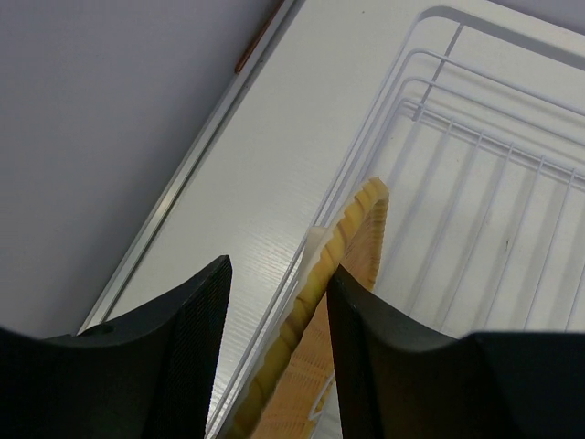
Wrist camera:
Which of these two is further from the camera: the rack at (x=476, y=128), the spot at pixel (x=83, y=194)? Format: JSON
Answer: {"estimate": "rack at (x=476, y=128)"}
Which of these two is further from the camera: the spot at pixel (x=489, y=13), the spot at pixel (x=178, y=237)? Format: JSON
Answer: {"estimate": "spot at pixel (x=489, y=13)"}
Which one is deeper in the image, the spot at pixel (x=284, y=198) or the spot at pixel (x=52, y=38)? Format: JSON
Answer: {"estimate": "spot at pixel (x=284, y=198)"}
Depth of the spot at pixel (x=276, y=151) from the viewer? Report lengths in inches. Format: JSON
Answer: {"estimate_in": 14.1}
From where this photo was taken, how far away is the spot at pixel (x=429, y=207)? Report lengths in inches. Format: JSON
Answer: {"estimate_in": 13.3}
